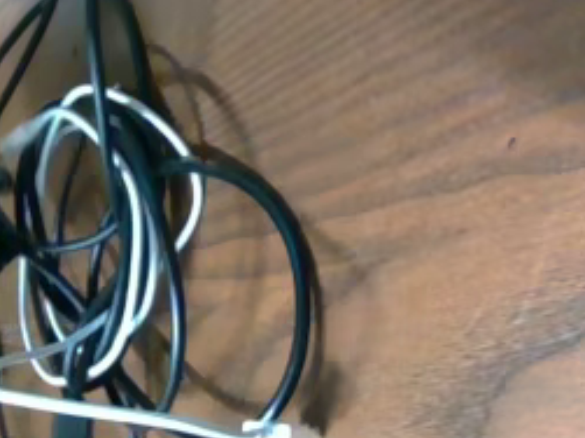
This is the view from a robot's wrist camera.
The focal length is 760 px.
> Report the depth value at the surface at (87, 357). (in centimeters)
27.7 centimeters, roughly.
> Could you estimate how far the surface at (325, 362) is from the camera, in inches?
8.3 inches or so.
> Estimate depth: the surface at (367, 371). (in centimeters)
Somewhere near 19.9 centimeters.
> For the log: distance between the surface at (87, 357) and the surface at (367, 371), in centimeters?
Estimated: 12.5 centimeters.
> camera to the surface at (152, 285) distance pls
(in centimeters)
26.4 centimeters.
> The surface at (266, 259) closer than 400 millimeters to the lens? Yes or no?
Yes
